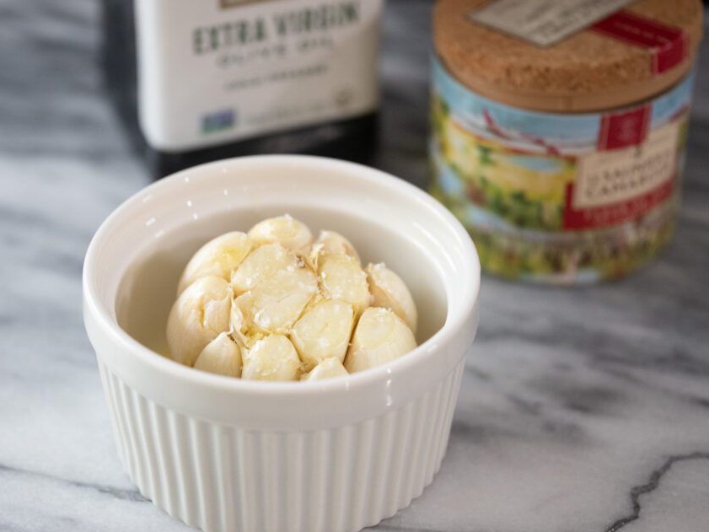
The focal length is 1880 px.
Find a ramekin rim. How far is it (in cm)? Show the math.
Position in the image: (308, 386)
Endpoints: (83, 292), (477, 286)
Size in pixels = √((477 - 83)² + (292 - 286)²) = 394 px
True size ≈ 8.7 cm
Depth = focal length · true size / size in pixels = 1880 · 8.7 / 394 = 41.5 cm
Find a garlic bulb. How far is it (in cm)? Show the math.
Position in the image: (287, 307)
Endpoints: (175, 303), (417, 312)
Size in pixels = √((417 - 175)² + (312 - 303)²) = 242 px
True size ≈ 5.6 cm
Depth = focal length · true size / size in pixels = 1880 · 5.6 / 242 = 43.5 cm
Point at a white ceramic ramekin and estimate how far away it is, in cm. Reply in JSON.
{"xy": [280, 425], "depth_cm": 40.6}
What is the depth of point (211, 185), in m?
0.464
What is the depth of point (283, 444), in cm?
41.1
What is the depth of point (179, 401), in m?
0.409
